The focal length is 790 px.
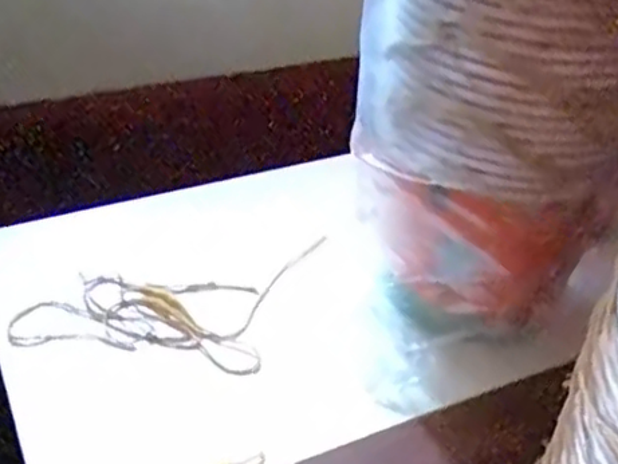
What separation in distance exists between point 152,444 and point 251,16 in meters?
0.750

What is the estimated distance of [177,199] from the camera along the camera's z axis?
671 millimetres

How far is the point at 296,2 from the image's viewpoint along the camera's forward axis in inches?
44.12

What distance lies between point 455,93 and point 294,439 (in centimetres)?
22.2

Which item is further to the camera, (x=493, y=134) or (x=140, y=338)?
(x=140, y=338)

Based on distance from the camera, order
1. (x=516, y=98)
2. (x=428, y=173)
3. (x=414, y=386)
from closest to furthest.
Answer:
(x=516, y=98) → (x=428, y=173) → (x=414, y=386)

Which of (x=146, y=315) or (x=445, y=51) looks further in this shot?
(x=146, y=315)

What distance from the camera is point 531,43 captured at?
39.8 centimetres

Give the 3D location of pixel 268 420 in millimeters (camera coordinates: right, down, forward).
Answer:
(-24, 114, 480)

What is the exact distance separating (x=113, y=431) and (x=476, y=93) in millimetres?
282

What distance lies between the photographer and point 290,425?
1.572 feet

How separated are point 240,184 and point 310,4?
533 millimetres

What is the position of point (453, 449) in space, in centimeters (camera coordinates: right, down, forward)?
(8.8, 13.3, 48.1)

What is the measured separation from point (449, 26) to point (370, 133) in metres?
0.090

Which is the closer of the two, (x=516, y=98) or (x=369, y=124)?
(x=516, y=98)

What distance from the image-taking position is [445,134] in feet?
1.461

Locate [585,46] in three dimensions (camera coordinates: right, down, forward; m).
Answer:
(0.142, -0.096, 0.405)

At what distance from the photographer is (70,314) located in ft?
1.762

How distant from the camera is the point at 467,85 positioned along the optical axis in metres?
0.424

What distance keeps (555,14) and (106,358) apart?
33.7 centimetres

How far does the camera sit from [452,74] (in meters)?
0.428

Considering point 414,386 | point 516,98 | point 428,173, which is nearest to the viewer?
point 516,98

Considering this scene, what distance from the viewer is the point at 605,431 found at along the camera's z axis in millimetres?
320
